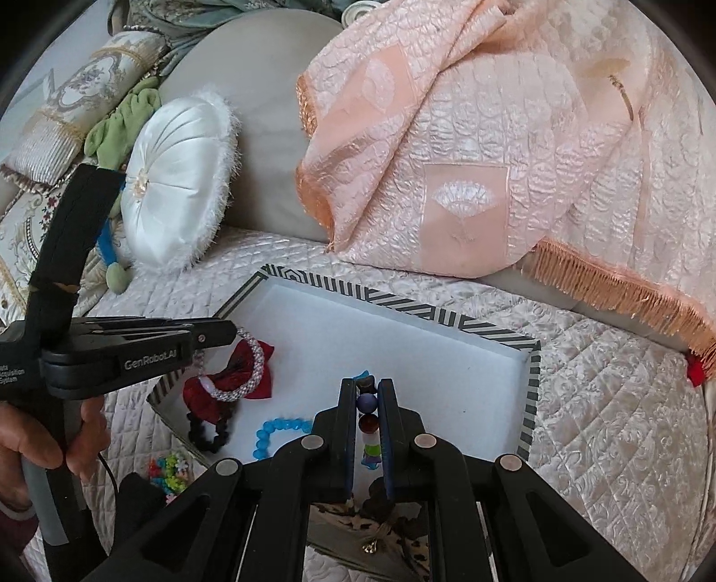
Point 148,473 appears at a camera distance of 0.19 metres.
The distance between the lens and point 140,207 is 0.38 metres.
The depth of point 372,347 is 0.27 metres.
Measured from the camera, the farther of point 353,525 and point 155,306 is point 155,306.
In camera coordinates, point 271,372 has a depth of 0.27 metres.
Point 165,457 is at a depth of 0.21 metres.
